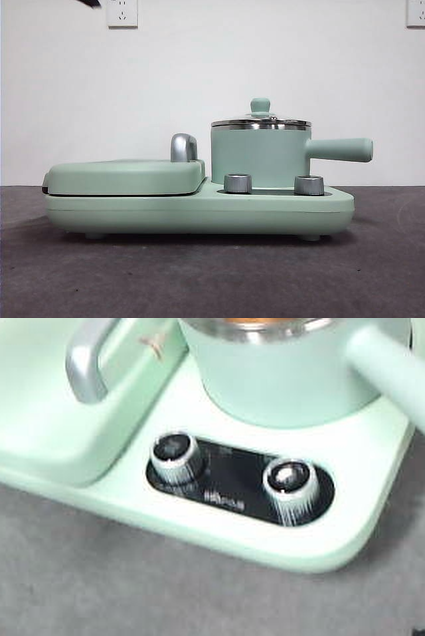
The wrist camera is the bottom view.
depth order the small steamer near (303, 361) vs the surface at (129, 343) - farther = surface at (129, 343)
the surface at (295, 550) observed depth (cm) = 38
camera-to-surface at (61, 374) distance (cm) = 48
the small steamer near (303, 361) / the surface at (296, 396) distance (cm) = 3
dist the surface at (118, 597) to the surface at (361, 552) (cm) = 17
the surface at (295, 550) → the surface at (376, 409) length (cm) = 11
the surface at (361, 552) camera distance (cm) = 43
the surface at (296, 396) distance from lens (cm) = 41
